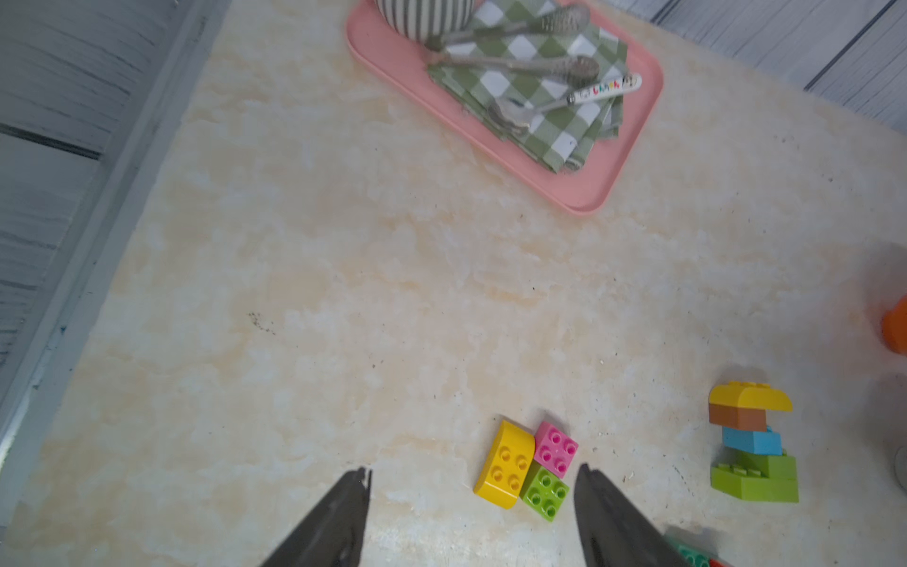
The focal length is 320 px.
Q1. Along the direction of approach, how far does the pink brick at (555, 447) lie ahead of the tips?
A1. Roughly 12.9cm.

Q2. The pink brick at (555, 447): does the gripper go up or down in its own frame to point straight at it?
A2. Down.

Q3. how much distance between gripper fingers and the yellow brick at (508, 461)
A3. Roughly 19.1cm.

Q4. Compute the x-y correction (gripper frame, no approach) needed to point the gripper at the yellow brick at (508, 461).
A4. 3.7cm to the right; 14.5cm down.

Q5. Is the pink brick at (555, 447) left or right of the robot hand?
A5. Right.

